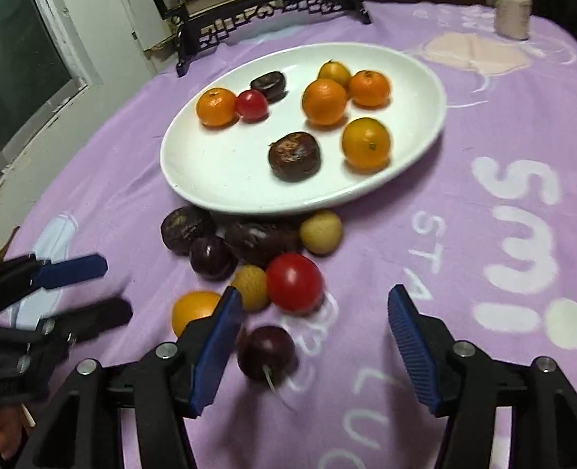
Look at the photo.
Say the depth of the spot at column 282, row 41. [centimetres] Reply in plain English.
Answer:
Roughly 45.8 centimetres from the viewpoint.
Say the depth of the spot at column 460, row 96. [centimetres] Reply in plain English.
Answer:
Roughly 23.7 centimetres from the viewpoint.
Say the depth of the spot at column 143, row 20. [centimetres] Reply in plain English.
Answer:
Roughly 107.4 centimetres from the viewpoint.
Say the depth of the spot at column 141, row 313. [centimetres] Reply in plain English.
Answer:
Roughly 19.0 centimetres from the viewpoint.
